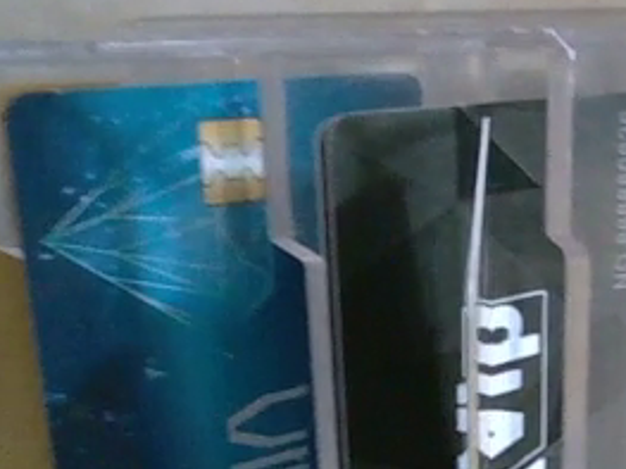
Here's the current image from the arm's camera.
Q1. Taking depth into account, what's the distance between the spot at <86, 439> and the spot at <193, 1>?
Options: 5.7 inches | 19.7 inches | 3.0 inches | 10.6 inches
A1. 3.0 inches

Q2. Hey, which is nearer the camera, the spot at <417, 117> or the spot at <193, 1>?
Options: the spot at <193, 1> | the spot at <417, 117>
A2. the spot at <417, 117>

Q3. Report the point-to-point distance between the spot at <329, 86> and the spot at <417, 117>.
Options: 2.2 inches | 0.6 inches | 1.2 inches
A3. 0.6 inches

